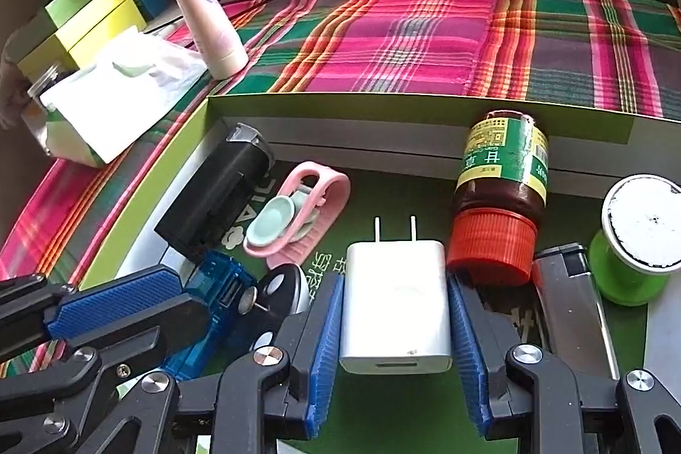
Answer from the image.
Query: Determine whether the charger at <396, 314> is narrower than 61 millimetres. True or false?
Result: True
